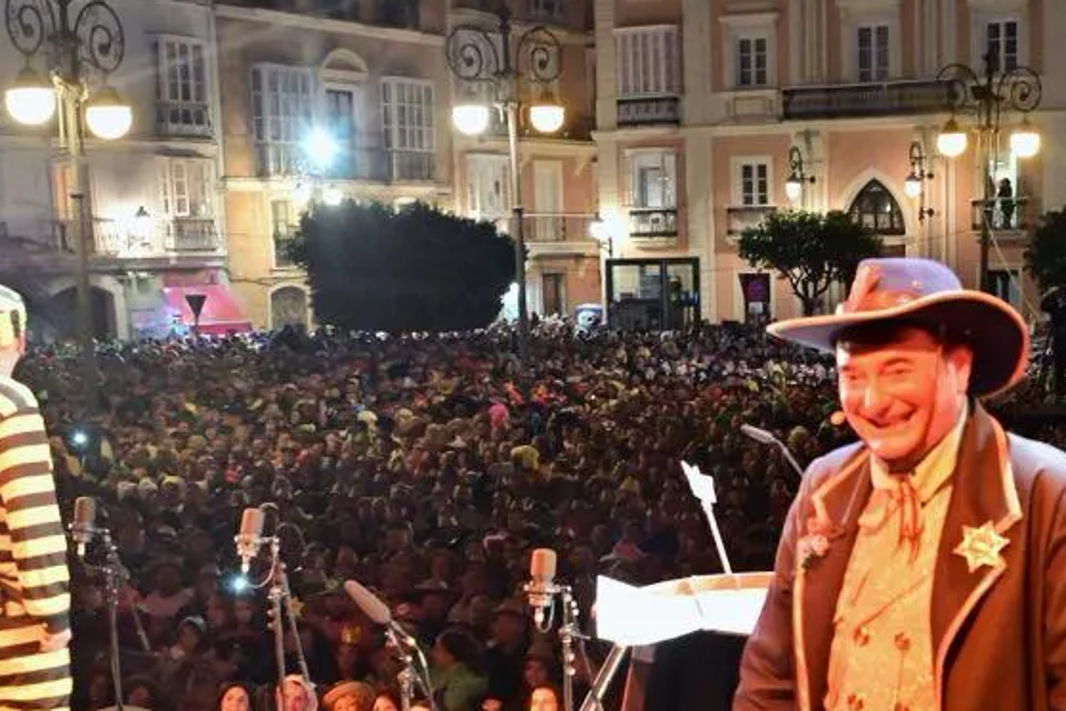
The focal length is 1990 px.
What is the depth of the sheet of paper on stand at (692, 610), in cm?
399.4
